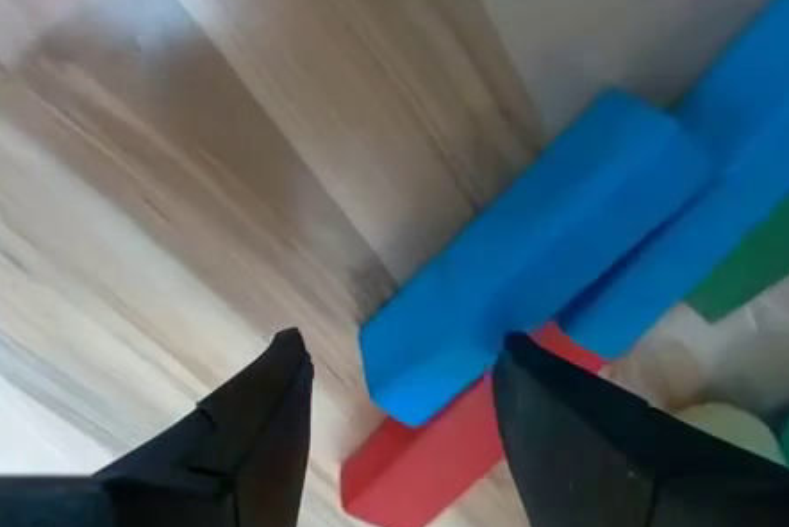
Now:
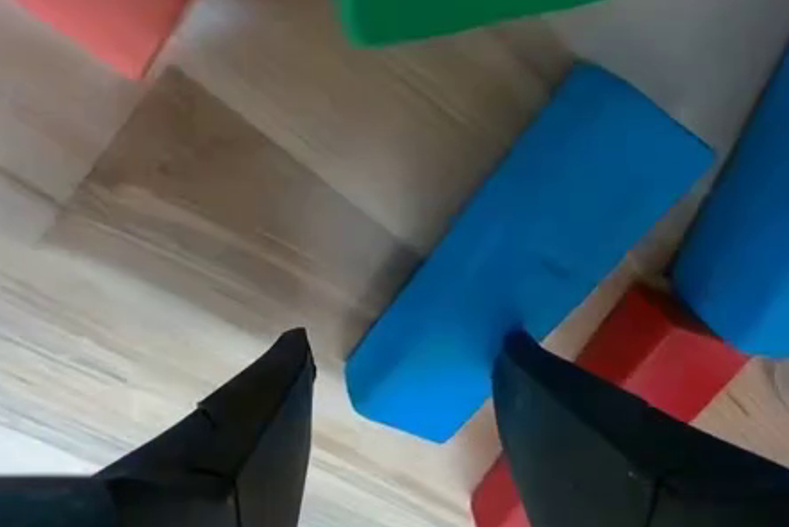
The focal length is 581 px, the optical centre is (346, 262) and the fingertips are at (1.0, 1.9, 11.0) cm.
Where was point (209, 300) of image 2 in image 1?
[131, 205]
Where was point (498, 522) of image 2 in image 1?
[361, 488]
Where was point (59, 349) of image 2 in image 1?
out of view
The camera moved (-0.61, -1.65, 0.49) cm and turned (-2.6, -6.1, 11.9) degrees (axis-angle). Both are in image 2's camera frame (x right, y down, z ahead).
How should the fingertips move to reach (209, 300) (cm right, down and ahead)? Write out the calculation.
Match in image 1: (131, 205)
Lens distortion: small
With the camera's turn undone = (131, 205) rotated by (2.6, 6.1, -11.9) degrees = (188, 219)
Shift in y = 219 − 300 = -81 px
Pixels from centre = 219 − 262 = -43 px
Depth = (focal length × move down − pixels from centre × move ahead) ÷ shift = (581 × (-1.65) − (-43) × 0.49) ÷ (-81) = (-958.65 − (-21.07)) ÷ (-81) = -937.58 ÷ (-81) = 11.6 cm
Right of the camera = (x − centre x) × depth ÷ focal length = (209 − 346) × 11.6 ÷ 581 = -2.7 cm
Down from the camera = (y − centre y) × depth ÷ focal length = (300 − 262) × 11.6 ÷ 581 = 0.8 cm
From the fingertips = (right, down, depth) − fingertips = (-2.7, 0.8, 11.6) − (1.0, 1.9, 11.0) = (-3.7, -1.1, 0.6) cm
If I closed now, would that point be between the fingertips? maybe
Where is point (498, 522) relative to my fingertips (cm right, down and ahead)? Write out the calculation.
Match in image 1: (361, 488)
Lens distortion: small
With the camera's turn undone = (361, 488) rotated by (2.6, 6.1, -11.9) degrees = (466, 447)
Shift in y = 447 − 522 = -75 px
Pixels from centre = 447 − 262 = 185 px
Depth = (focal length × move down − pixels from centre × move ahead) ÷ shift = (581 × (-1.65) − 185 × 0.49) ÷ (-75) = (-958.65 − 90.65) ÷ (-75) = -1049.3 ÷ (-75) = 14.0 cm
Right of the camera = (x − centre x) × depth ÷ focal length = (498 − 346) × 14.0 ÷ 581 = 3.7 cm
Down from the camera = (y − centre y) × depth ÷ focal length = (522 − 262) × 14.0 ÷ 581 = 6.3 cm
From the fingertips = (right, down, depth) − fingertips = (3.7, 6.3, 14.0) − (1.0, 1.9, 11.0) = (2.7, 4.4, 3.0) cm
If I closed now, would that point be between the fingertips? no
